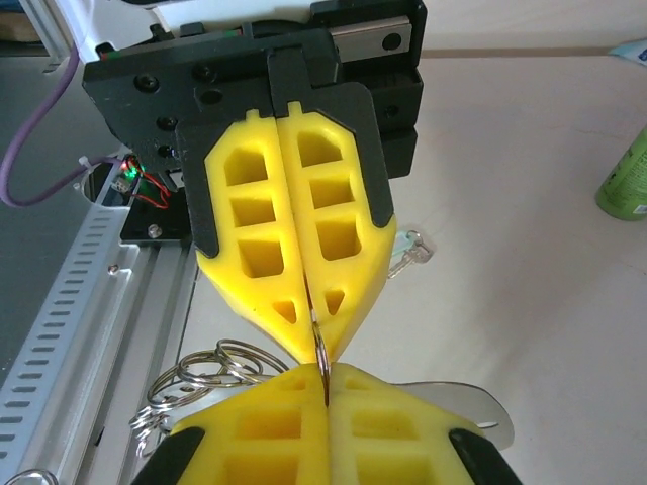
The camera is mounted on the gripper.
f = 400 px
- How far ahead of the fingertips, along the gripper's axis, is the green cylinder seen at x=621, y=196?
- around 11.6 in
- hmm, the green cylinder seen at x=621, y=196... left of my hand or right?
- right
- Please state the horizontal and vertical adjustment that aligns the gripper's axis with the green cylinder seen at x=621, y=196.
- right 11.3 in, down 2.3 in
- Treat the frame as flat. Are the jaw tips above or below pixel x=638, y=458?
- above
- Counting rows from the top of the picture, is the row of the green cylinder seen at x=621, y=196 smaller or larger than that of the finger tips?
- smaller
